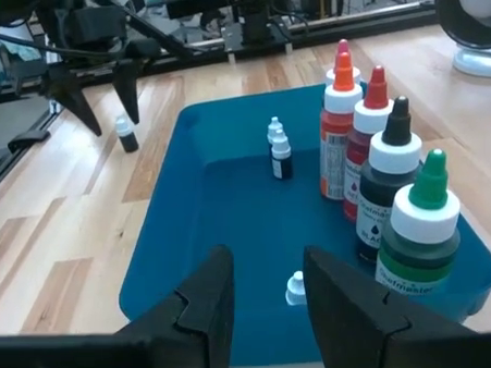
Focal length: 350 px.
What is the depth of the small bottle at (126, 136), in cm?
42.6
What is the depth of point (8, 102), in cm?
72.4
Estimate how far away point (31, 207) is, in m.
0.39
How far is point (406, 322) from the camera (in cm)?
6.0
